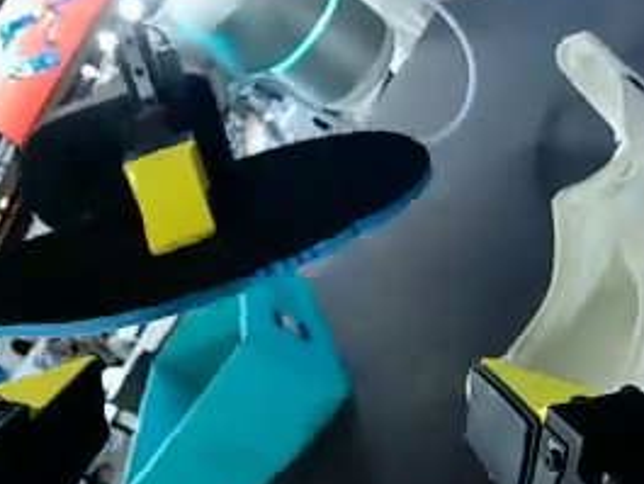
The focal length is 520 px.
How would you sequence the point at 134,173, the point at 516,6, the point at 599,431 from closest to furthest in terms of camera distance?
the point at 599,431 < the point at 134,173 < the point at 516,6

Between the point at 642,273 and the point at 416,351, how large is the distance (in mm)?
325

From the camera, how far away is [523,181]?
48.9cm

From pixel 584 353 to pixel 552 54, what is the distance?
1.411 feet

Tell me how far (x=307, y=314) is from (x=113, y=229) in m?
0.554

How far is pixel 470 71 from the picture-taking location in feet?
2.418

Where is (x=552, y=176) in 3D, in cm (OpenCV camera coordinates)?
(21.9, -5.6, 45.1)

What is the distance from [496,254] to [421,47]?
0.691 m

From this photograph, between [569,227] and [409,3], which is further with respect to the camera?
[409,3]

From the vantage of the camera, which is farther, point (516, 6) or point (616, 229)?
point (516, 6)

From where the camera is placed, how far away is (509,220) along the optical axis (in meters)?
0.481

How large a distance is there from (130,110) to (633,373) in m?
0.265

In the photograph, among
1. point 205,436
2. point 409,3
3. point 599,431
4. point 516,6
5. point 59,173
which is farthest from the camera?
point 409,3

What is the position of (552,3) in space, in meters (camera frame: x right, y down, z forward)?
(0.321, -0.311, 0.594)

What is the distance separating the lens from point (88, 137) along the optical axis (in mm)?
233

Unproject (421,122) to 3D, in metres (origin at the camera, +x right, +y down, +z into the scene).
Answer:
(0.164, -0.191, 0.812)

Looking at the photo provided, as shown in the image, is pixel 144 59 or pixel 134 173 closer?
pixel 134 173

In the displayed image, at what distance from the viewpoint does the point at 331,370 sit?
587 millimetres

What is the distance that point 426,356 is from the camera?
0.485 m

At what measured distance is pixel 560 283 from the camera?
262mm

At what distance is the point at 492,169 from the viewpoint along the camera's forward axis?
1.827 ft

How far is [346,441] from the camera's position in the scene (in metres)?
0.514

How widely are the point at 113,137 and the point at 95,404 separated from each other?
170 millimetres
